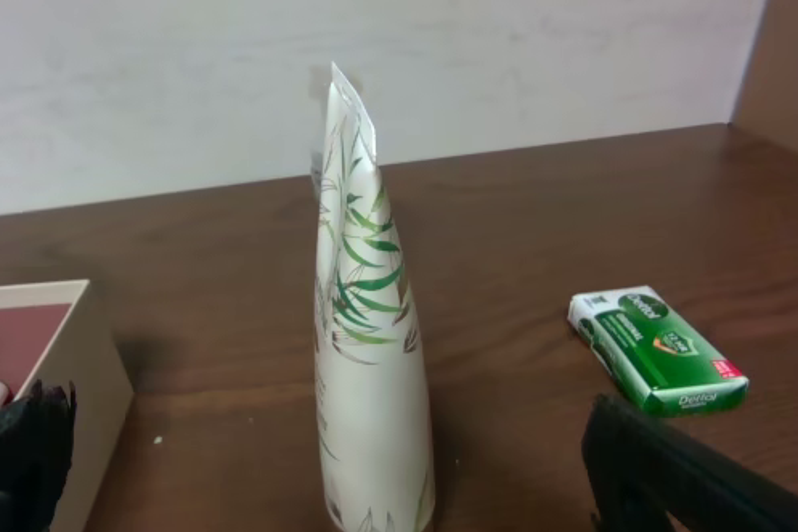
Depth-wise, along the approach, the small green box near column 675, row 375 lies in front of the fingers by 15.0 centimetres.
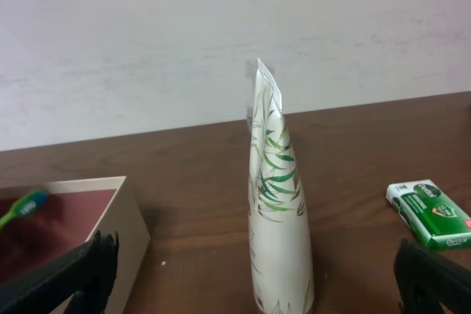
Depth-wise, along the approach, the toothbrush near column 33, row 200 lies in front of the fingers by 17.2 centimetres.
